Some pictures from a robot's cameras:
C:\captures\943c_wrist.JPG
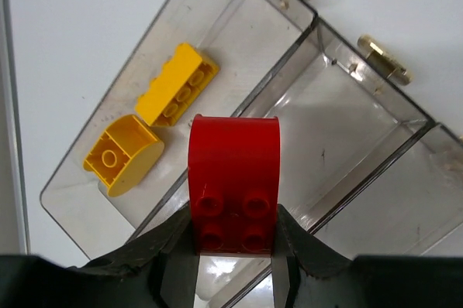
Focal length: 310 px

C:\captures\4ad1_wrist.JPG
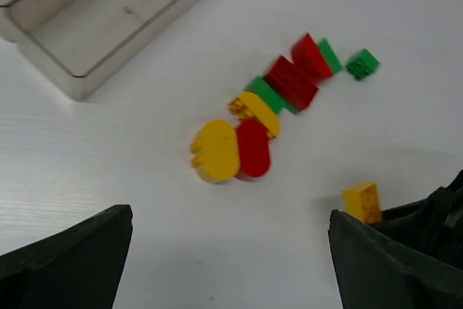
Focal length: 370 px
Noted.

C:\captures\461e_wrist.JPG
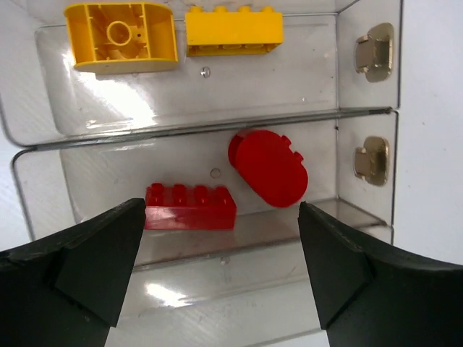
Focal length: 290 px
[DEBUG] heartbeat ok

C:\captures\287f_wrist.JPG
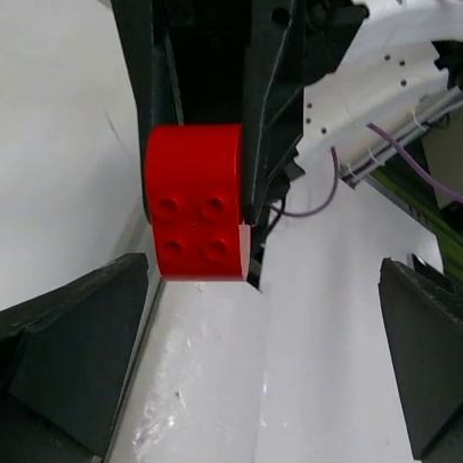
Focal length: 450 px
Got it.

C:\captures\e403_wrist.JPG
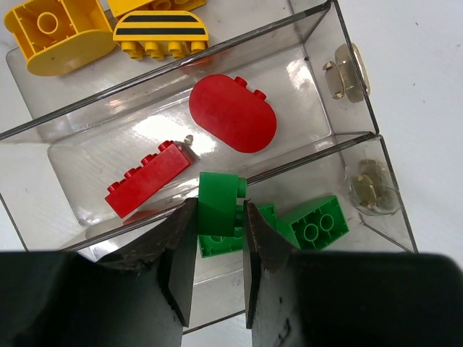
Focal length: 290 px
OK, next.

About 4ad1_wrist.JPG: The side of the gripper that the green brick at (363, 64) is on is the right.
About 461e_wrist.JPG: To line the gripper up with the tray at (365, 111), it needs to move 92 millimetres right.
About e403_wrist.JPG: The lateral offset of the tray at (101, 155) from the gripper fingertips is 99 millimetres left.
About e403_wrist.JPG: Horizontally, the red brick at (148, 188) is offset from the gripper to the left.
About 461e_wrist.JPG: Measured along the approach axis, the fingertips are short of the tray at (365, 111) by 67 millimetres.
